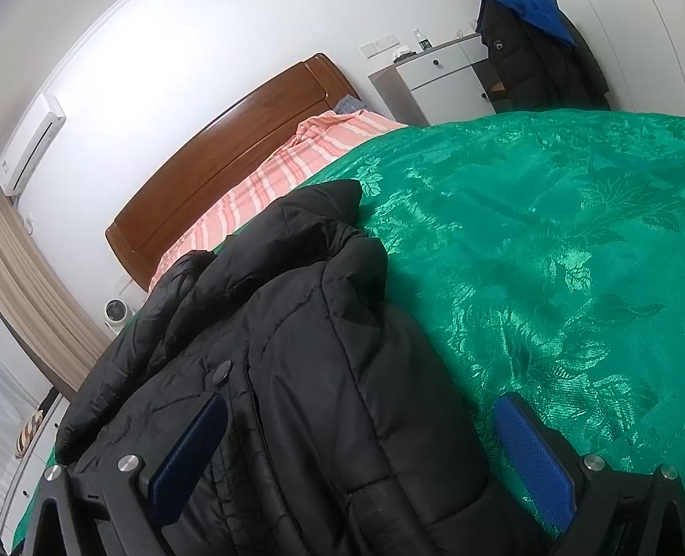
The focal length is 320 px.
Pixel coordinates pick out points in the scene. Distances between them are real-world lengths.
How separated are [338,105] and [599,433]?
1.83m

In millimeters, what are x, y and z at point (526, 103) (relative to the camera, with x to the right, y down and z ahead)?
(808, -815, 1078)

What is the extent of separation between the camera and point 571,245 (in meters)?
0.13

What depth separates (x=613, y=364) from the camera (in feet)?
0.25

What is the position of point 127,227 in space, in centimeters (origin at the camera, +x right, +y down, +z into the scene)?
(-145.5, -37.3, 174.9)

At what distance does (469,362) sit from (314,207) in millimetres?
178

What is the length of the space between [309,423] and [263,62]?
206.2 cm

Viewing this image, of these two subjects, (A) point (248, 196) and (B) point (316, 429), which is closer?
(B) point (316, 429)

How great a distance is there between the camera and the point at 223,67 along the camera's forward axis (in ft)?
4.99

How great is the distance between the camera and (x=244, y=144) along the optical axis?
5.405 ft

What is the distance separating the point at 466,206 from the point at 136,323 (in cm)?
33.2

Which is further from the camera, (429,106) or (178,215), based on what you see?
(178,215)

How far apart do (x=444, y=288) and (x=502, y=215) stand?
0.232 feet

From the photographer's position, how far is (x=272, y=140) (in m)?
1.65

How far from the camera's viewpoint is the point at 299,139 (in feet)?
5.20

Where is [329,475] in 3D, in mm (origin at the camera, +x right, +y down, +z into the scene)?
(-5, 60, 82)

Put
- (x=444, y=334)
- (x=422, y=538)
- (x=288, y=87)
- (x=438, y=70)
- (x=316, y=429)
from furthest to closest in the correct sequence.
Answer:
(x=288, y=87) → (x=438, y=70) → (x=444, y=334) → (x=316, y=429) → (x=422, y=538)

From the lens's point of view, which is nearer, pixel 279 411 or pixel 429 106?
pixel 279 411

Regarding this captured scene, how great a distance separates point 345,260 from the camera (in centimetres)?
15.2

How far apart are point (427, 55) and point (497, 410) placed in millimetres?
1701

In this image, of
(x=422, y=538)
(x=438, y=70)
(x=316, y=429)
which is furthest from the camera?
(x=438, y=70)

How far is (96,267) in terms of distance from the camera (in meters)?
1.84

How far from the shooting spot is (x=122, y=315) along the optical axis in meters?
1.94
